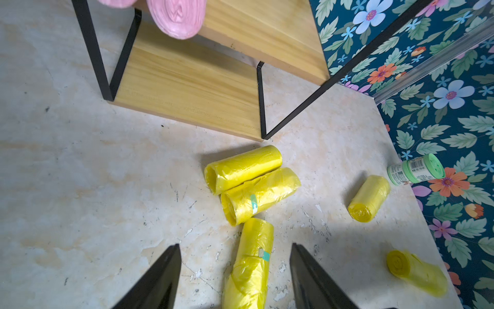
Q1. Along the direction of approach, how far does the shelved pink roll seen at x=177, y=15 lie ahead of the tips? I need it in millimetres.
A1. Roughly 100mm ahead of the tips.

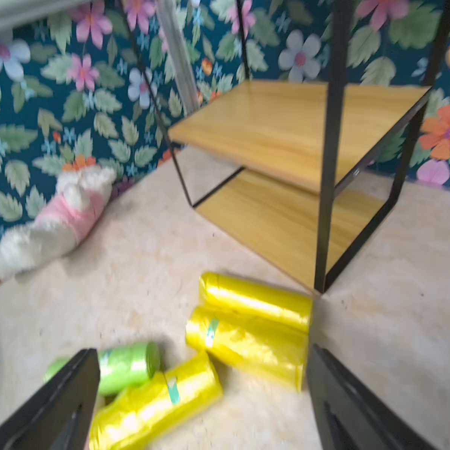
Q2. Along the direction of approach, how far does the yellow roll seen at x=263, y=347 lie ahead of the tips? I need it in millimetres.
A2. Roughly 118mm ahead of the tips.

